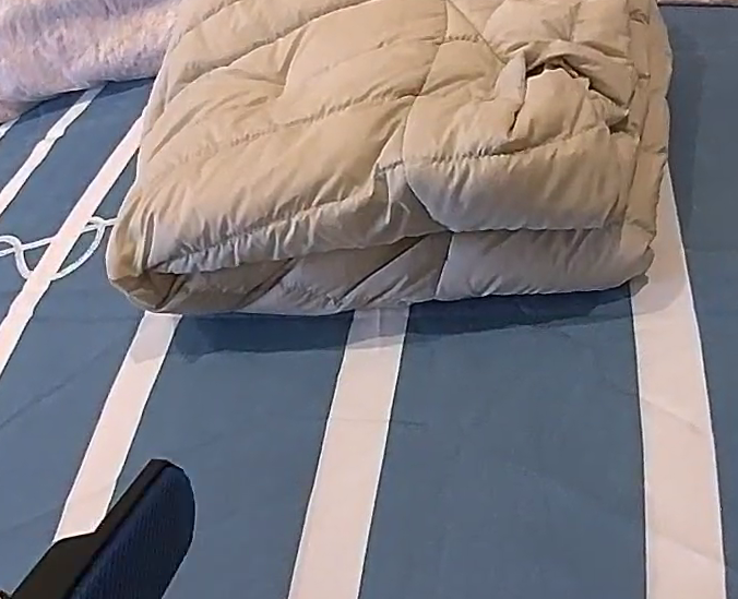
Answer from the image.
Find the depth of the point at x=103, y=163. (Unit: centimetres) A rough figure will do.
Its depth is about 53 cm.
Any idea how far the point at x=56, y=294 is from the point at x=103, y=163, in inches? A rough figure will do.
About 6 in apart.
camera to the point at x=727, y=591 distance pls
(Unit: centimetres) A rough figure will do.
About 19 cm from the camera.
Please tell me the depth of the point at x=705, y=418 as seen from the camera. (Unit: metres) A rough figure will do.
Around 0.24 m.
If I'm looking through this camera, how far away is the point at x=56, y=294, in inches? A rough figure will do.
It's roughly 17 in from the lens.
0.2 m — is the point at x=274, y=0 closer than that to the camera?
no
